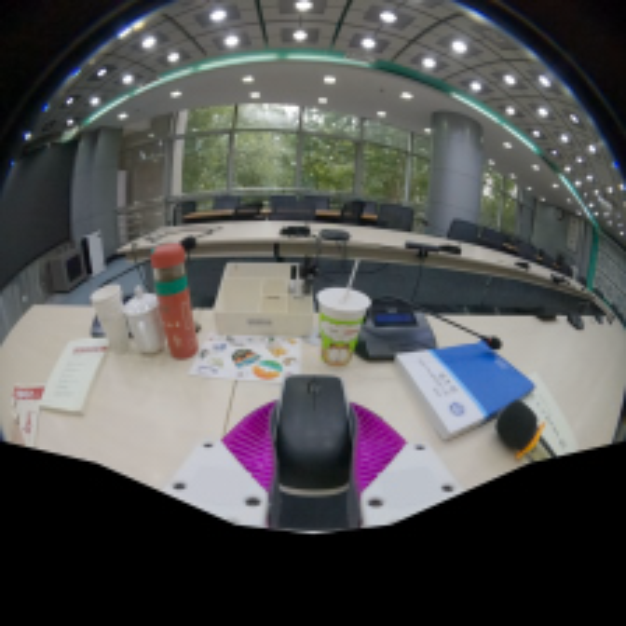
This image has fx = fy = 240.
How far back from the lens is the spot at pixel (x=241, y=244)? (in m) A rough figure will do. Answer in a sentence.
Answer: The camera sees the spot at pixel (x=241, y=244) at a depth of 1.51 meters.
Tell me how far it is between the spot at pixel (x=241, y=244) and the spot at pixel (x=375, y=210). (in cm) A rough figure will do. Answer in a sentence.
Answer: The real-world distance between the spot at pixel (x=241, y=244) and the spot at pixel (x=375, y=210) is approximately 354 centimeters.
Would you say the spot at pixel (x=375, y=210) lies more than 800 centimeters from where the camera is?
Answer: No.
